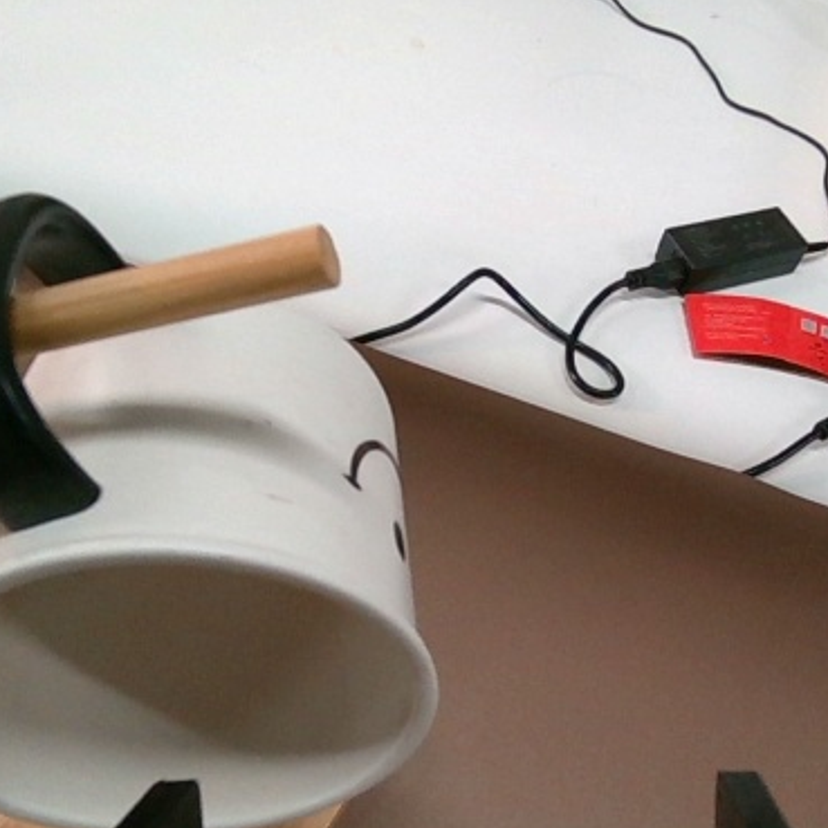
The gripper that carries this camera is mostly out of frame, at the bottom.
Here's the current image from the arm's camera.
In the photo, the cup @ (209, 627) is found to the left of the gripper.
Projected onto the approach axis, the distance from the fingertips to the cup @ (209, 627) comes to 3.6 centimetres.
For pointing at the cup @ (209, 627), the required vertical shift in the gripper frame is up.
